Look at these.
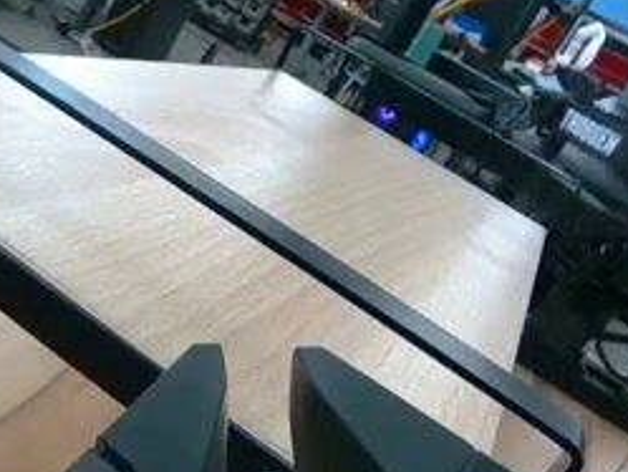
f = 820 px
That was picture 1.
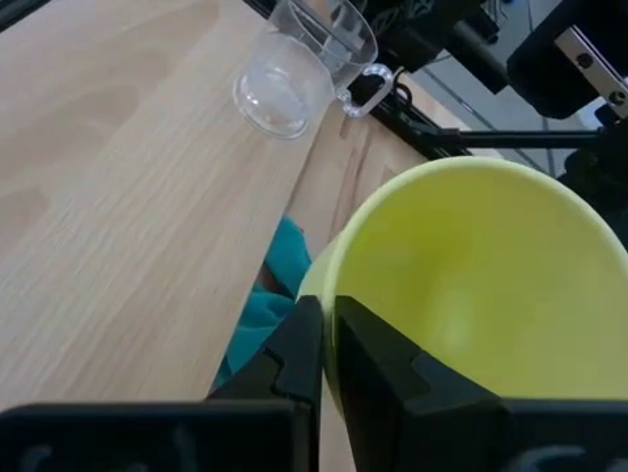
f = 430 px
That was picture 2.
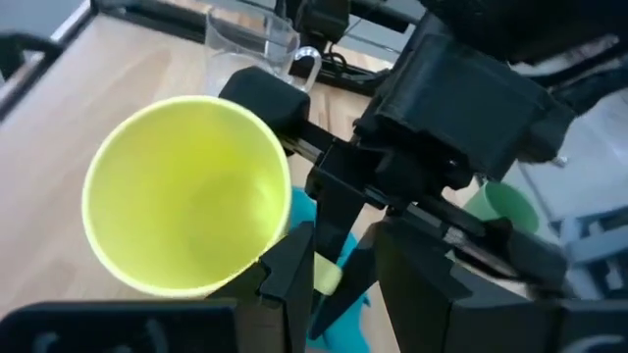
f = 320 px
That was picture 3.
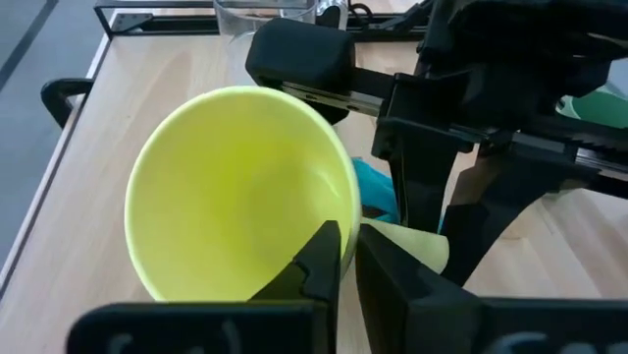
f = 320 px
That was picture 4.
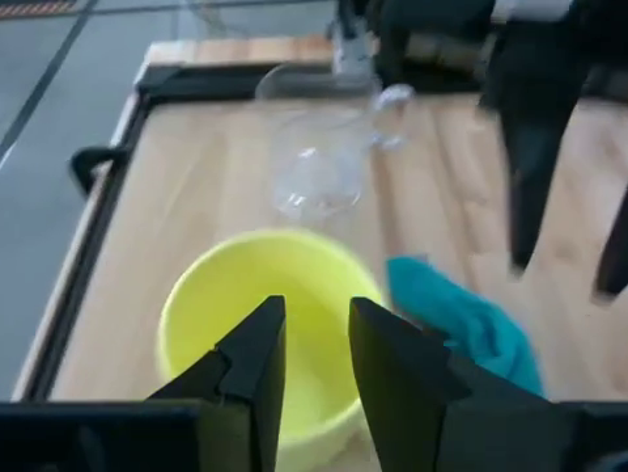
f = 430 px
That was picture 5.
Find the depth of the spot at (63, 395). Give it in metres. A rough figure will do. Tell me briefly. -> Its depth is about 0.23 m.
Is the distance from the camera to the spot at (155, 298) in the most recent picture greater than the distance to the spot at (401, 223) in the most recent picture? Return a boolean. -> false
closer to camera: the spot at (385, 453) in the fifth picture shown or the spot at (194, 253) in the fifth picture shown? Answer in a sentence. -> The spot at (385, 453) in the fifth picture shown is the nearer one.
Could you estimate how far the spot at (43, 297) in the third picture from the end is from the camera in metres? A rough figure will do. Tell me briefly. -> Its depth is about 0.17 m.
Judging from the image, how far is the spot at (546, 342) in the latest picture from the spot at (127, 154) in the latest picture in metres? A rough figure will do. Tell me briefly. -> Best guess: 0.51 m.
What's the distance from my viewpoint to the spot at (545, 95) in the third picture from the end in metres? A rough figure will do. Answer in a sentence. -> The camera is 0.10 m from the spot at (545, 95) in the third picture from the end.
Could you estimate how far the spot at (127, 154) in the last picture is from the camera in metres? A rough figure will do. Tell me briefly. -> Maybe 0.52 m.
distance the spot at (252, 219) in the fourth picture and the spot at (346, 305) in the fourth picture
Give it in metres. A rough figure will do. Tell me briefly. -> Somewhere around 0.21 m.
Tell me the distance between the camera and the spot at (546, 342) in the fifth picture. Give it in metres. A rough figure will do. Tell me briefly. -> Its depth is about 0.40 m.
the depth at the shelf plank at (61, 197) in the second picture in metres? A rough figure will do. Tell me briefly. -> About 0.21 m from the camera.
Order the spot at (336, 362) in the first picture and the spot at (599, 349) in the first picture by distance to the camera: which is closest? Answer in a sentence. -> Pretty sure it's the spot at (336, 362) in the first picture.
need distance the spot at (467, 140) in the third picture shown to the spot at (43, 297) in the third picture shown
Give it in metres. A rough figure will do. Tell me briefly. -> They're about 0.22 m apart.
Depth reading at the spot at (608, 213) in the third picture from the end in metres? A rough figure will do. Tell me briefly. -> Roughly 1.18 m.
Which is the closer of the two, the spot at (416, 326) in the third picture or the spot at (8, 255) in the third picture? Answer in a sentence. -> The spot at (416, 326) in the third picture is in front.
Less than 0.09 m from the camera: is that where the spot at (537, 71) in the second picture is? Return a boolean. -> false
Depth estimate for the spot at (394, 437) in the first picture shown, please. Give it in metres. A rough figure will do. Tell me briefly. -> 0.08 m, roughly.
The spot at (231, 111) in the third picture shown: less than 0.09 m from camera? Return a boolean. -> false
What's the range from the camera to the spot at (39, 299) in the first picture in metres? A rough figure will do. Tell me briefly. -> Looks like 0.17 m.
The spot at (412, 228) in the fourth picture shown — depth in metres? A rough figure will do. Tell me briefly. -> Somewhere near 0.12 m.
